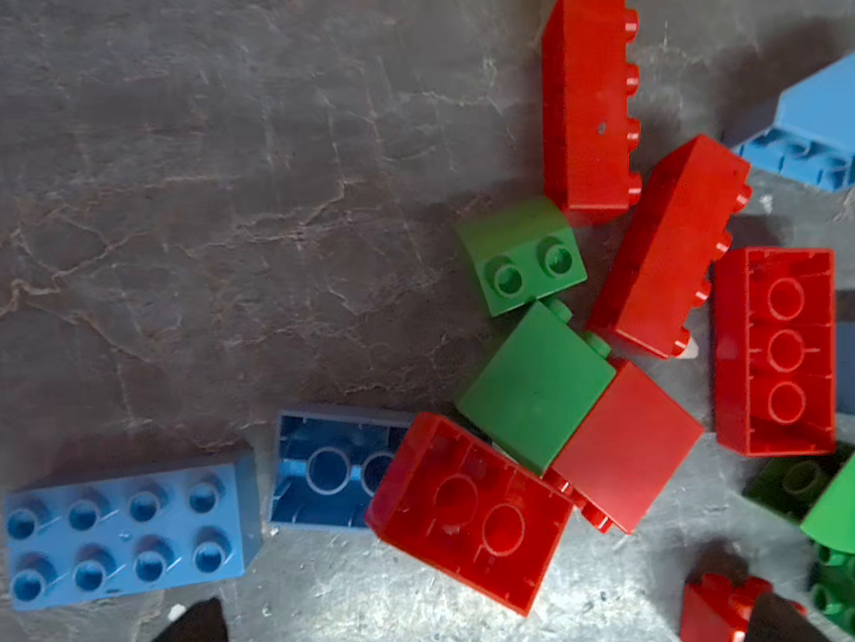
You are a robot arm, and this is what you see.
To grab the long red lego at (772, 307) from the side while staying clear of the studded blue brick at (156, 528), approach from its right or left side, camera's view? Right.
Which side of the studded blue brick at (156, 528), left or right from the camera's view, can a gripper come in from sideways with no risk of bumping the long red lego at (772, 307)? Left.
